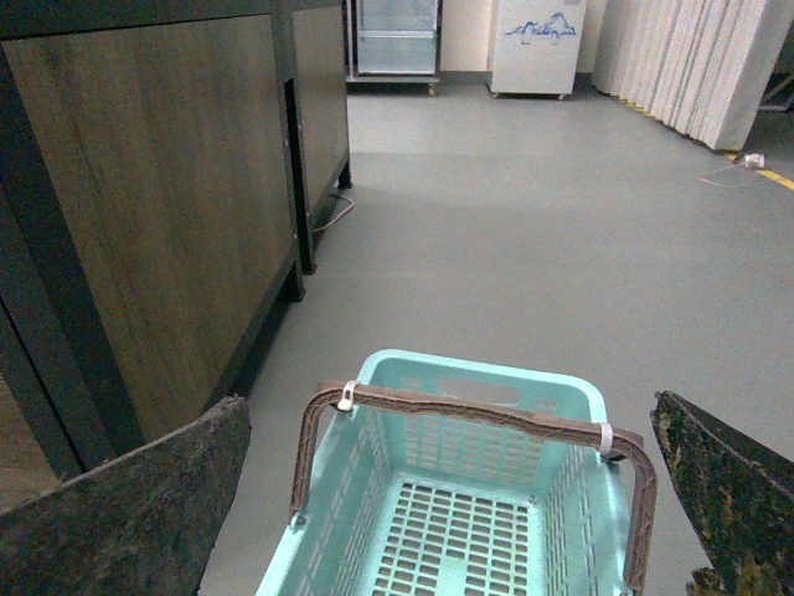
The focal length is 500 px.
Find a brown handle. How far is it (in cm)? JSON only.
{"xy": [550, 427], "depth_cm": 36.4}
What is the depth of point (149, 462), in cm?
7.3
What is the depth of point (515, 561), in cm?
58.5
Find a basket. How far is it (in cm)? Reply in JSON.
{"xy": [448, 496], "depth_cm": 65.9}
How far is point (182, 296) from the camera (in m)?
0.583
